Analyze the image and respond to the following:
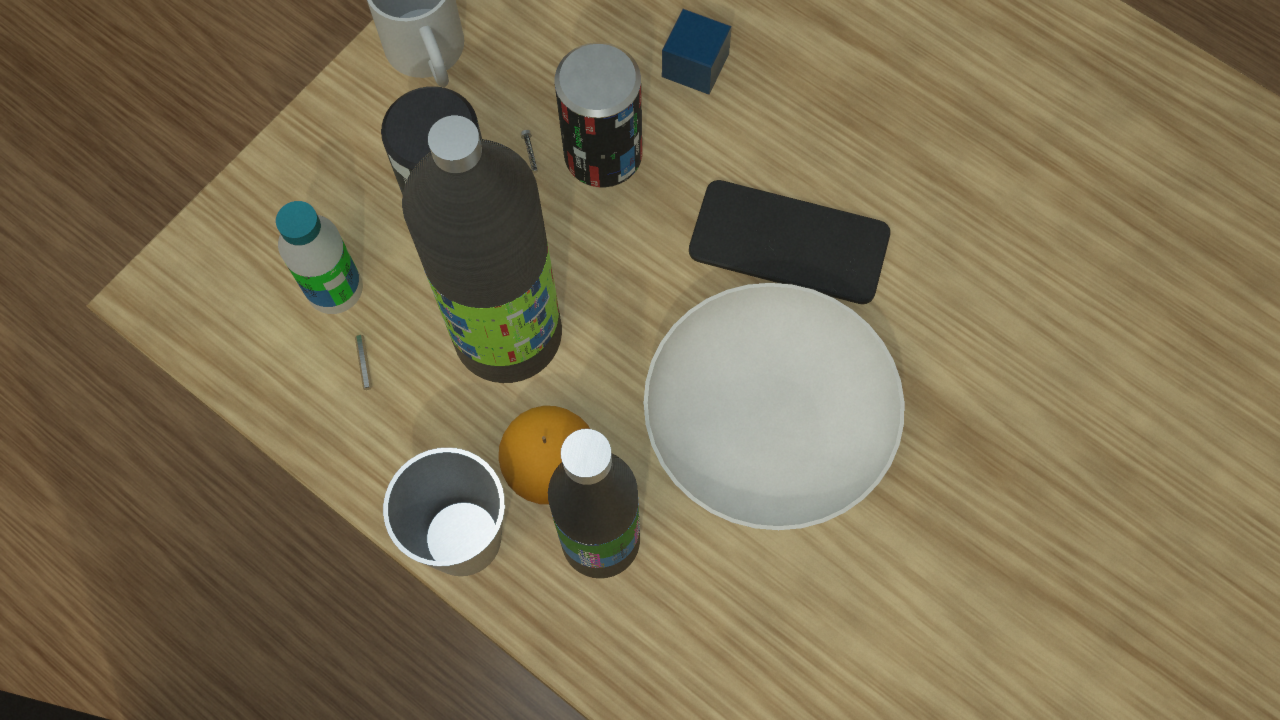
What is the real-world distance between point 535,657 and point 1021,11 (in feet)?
2.27

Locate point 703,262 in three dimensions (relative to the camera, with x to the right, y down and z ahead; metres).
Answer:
(0.052, -0.079, 1.110)

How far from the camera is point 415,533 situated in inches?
39.49

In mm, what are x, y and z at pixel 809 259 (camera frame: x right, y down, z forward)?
(137, -81, 1105)

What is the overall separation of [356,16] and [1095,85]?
4.434ft

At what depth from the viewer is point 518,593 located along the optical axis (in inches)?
40.22

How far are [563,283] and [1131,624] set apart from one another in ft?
1.67

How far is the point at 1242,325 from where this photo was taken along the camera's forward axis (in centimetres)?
109.0

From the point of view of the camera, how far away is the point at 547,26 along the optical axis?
1.20 metres

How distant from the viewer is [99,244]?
80.42 inches

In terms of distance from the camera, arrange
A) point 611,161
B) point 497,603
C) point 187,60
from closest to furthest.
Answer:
point 497,603
point 611,161
point 187,60

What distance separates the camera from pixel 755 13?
119.7cm

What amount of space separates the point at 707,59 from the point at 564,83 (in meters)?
0.15

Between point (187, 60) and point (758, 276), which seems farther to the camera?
point (187, 60)

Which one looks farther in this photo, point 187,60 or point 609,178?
point 187,60

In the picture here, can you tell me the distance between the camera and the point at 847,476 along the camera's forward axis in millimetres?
1031

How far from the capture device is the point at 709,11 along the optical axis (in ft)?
3.93
